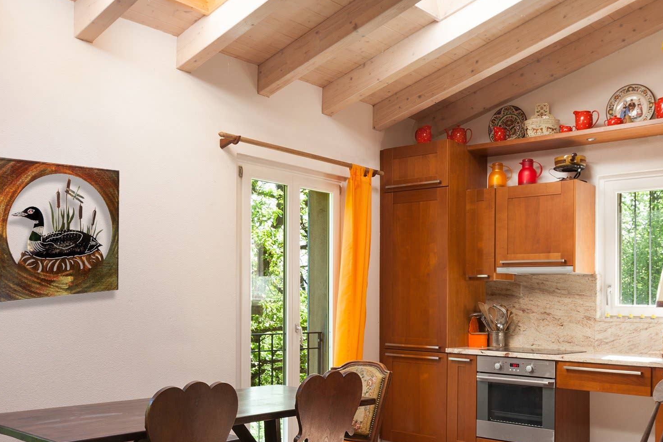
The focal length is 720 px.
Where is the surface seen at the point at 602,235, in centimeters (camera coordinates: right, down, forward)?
(202, 11, 527)

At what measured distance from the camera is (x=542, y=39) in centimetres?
488

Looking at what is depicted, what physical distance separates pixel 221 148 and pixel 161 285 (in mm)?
997

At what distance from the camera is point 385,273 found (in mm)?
5856

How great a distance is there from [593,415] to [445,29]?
9.60 feet

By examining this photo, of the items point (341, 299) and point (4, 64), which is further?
point (341, 299)

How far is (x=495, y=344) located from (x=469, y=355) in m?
0.42

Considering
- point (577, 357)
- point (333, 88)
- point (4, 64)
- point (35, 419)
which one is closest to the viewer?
point (35, 419)

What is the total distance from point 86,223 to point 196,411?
1677 mm

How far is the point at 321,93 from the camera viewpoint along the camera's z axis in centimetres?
559

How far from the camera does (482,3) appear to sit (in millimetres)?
4657

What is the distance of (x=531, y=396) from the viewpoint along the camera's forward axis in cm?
483

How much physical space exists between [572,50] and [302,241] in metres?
2.42

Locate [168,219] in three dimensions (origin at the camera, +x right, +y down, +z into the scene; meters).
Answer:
(-0.97, 0.01, 4.43)

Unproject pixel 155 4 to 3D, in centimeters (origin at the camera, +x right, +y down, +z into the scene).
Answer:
(-97, -119, 427)

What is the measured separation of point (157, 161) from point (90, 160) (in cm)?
42

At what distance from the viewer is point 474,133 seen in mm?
6050

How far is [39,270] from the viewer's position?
3807 mm

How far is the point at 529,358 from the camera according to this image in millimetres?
4853

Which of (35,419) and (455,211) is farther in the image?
(455,211)

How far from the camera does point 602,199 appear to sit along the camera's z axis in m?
5.31

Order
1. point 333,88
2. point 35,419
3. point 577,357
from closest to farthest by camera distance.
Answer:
point 35,419 < point 577,357 < point 333,88
